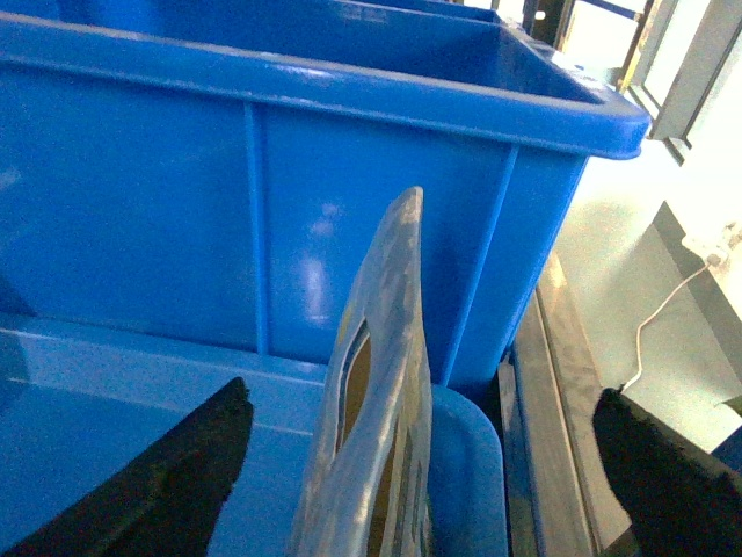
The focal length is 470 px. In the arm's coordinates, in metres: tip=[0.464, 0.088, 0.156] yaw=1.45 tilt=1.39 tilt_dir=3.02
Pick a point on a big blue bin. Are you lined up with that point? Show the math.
Big blue bin: at (197, 190)
Where the gripper would land if lowered straight down: (420, 394)
Error right in the image ≈ -0.086 m
Error up in the image ≈ 0.112 m
Image right, in the arm's axes = (cos(yaw), sin(yaw)) = (cos(1.45), sin(1.45)) = (0.121, 0.993)
Image up, in the arm's axes = (-sin(yaw), cos(yaw)) = (-0.993, 0.121)
Move = error right × image right + error up × image up = -0.086 × (0.121, 0.993) + 0.112 × (-0.993, 0.121) = (-0.122, -0.072) m
Goal = tip + move = (0.464, 0.088) + (-0.122, -0.072) = (0.342, 0.016) m
Distance to move = √((-0.122)² + (-0.072)²) = 0.142 m
Lined up (within 0.02 m)? 0.142 ≥ 0.02, so no
